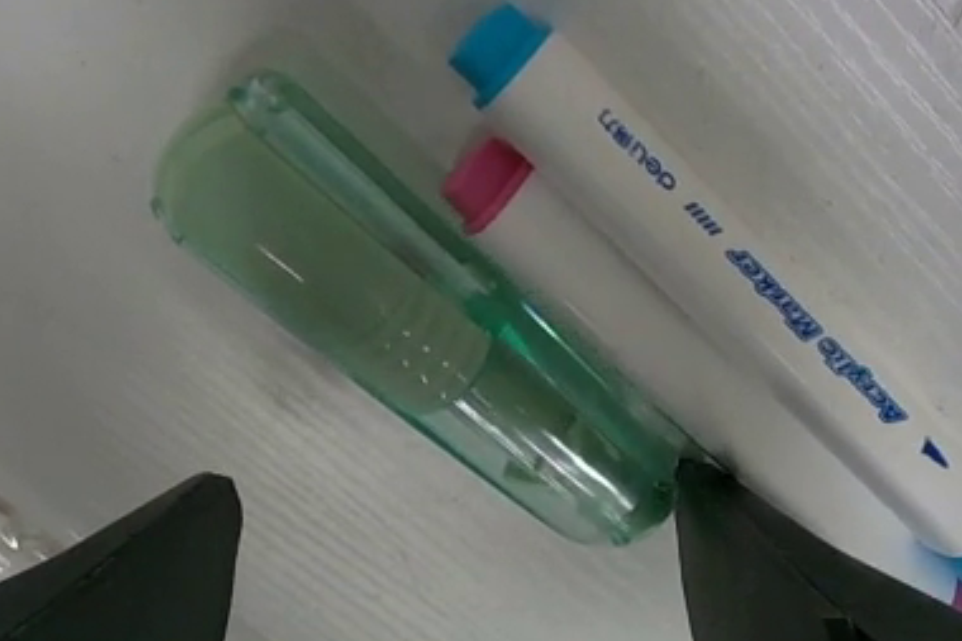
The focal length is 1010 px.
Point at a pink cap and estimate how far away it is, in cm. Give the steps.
Pixel: (489, 176)
Edge pixels: (456, 210), (517, 149)
Size in pixels = √((517 - 456)² + (210 - 149)²) = 86 px
True size ≈ 1.1 cm
Distance from the camera = focal length · true size / size in pixels = 1010 · 1.1 / 86 = 12.9 cm
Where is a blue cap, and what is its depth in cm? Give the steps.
Pixel: (499, 44)
Edge pixels: (466, 81), (526, 15)
Size in pixels = √((526 - 466)² + (81 - 15)²) = 89 px
True size ≈ 1.0 cm
Distance from the camera = focal length · true size / size in pixels = 1010 · 1.0 / 89 = 11.3 cm
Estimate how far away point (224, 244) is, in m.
0.133
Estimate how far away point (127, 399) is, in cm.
16.9
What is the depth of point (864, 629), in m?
0.084
